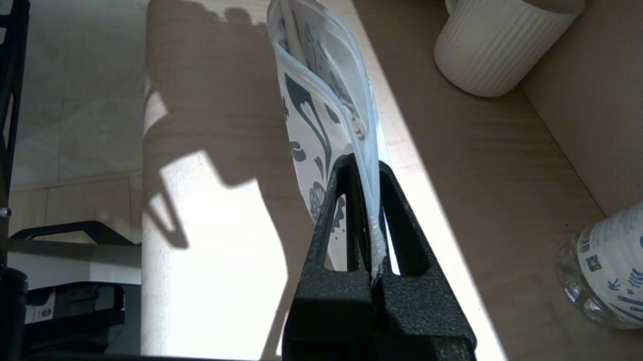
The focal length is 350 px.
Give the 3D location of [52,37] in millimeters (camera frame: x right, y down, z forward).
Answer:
(-970, -518, 1279)

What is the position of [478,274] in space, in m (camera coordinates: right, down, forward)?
(0.109, 0.065, 0.239)

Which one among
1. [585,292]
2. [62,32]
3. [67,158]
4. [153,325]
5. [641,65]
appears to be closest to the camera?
[153,325]

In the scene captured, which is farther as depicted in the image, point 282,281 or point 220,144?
point 220,144

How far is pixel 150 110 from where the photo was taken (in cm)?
27.2

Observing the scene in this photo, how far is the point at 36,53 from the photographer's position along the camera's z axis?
1.230m

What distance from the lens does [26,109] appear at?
1.108 metres

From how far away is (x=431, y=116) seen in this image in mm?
312

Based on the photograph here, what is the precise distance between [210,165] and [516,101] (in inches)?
11.85

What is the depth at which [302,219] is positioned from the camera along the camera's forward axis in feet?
0.776

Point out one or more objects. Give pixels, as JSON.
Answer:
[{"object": "slim white handle", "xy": [290, 23]}]

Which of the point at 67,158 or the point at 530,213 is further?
the point at 67,158

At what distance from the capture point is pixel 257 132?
26.7 cm

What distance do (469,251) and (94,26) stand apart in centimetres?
158.9

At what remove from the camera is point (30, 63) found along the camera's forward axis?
120.1 cm

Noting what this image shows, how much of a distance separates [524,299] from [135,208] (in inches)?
40.30

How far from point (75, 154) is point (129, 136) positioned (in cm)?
15.5

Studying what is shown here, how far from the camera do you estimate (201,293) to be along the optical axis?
20.3 cm
